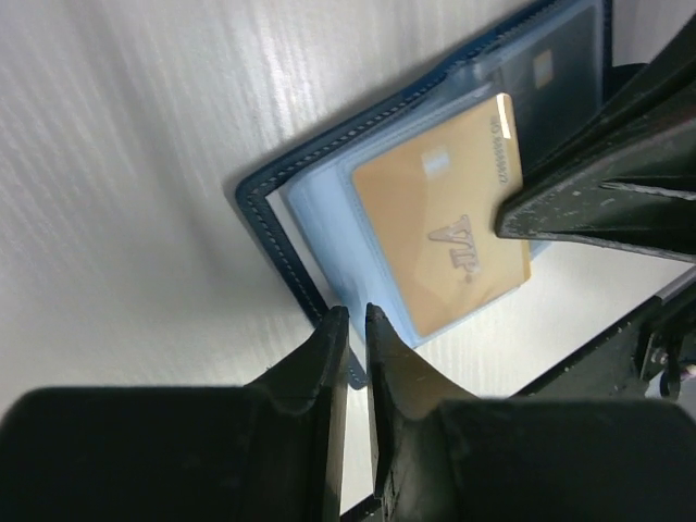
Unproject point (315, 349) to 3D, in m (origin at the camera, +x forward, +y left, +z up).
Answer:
(0.102, 0.009, -0.021)

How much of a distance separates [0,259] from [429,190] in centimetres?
11.6

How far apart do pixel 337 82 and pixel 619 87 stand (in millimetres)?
127

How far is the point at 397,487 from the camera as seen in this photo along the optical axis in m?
0.07

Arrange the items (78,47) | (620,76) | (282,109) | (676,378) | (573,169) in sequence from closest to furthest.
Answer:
(78,47) → (282,109) → (573,169) → (620,76) → (676,378)

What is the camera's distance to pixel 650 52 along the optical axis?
0.614ft

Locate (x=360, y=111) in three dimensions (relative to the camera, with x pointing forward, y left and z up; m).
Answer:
(0.128, -0.002, 0.045)

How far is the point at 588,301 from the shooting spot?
0.850 ft

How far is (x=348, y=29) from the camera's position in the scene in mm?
116

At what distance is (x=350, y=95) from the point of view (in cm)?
12.5

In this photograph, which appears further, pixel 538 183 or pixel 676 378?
pixel 676 378

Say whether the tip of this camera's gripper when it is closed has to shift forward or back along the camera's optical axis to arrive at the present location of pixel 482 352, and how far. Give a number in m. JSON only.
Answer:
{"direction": "forward", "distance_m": 0.072}

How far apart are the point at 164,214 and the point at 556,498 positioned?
109 mm

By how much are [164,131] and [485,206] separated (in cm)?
10.3

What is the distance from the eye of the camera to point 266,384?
0.08 meters

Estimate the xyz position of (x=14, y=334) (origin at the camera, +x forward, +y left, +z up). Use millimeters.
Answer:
(106, 85, -18)

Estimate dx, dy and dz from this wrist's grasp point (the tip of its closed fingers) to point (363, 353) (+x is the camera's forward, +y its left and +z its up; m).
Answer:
(0.014, -0.003, -0.016)

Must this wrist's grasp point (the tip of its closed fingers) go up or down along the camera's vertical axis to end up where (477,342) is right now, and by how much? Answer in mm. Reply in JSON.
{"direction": "down", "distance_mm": 21}

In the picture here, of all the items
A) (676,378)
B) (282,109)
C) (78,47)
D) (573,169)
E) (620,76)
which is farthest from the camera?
(676,378)

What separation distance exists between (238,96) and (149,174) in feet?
0.10

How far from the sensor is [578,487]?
0.096 feet

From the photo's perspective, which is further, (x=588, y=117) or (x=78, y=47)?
(x=588, y=117)

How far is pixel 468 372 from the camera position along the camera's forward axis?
0.731 ft

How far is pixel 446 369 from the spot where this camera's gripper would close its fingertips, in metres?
0.08

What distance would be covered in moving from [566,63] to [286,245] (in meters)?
0.12

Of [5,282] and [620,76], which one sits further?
[620,76]

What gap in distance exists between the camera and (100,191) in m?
0.10
